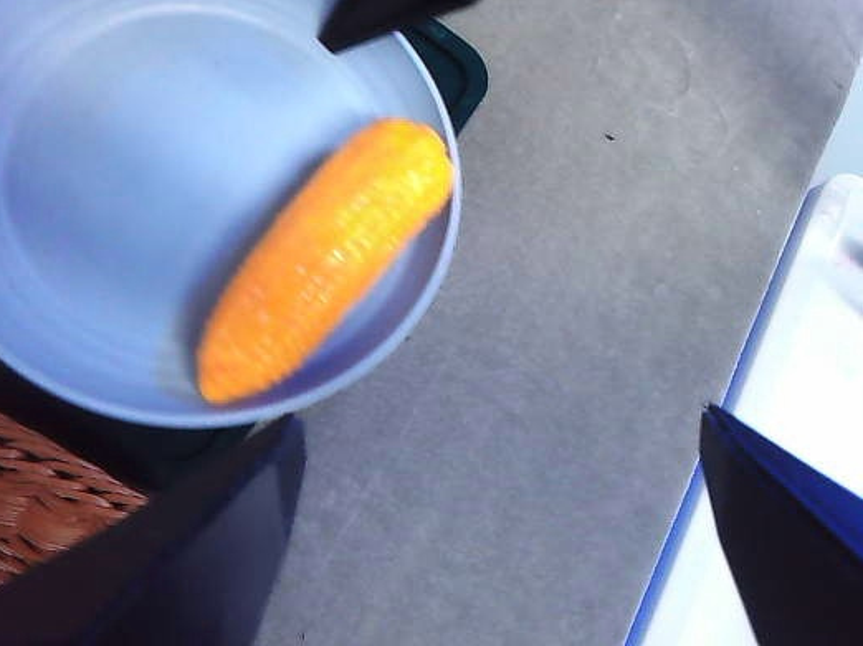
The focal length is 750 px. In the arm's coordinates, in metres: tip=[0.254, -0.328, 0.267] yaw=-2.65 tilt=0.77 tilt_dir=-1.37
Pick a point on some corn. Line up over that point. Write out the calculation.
Corn: at (326, 260)
Spot straight below the gripper: (365, 503)
Gap right in the image ≈ -0.028 m
Gap up in the image ≈ 0.087 m
Image right, in the arm's axes = (cos(yaw), sin(yaw)) = (cos(-2.65), sin(-2.65)) = (-0.882, -0.472)
Image up, in the arm's axes = (-sin(yaw), cos(yaw)) = (0.472, -0.882)
Move = gap right × image right + gap up × image up = -0.028 × (-0.882, -0.472) + 0.087 × (0.472, -0.882) = (0.066, -0.064) m
New position = tip + move = (0.254, -0.328) + (0.066, -0.064) = (0.320, -0.392) m
Length of the move = √(0.066² + (-0.064)²) = 0.092 m
Lined up before moving (within 0.02 m)? 0.092 ≥ 0.02, so no
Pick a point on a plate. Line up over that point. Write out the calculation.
Plate: at (114, 149)
Spot straight below the gripper: (365, 503)
Gap right in the image ≈ -0.114 m
Gap up in the image ≈ 0.132 m
Image right, in the arm's axes = (cos(yaw), sin(yaw)) = (cos(-2.65), sin(-2.65)) = (-0.882, -0.472)
Image up, in the arm's axes = (-sin(yaw), cos(yaw)) = (0.472, -0.882)
Move = gap right × image right + gap up × image up = -0.114 × (-0.882, -0.472) + 0.132 × (0.472, -0.882) = (0.163, -0.063) m
New position = tip + move = (0.254, -0.328) + (0.163, -0.063) = (0.417, -0.391) m
Length of the move = √(0.163² + (-0.063)²) = 0.175 m
Lined up before moving (within 0.02 m)? 0.175 ≥ 0.02, so no
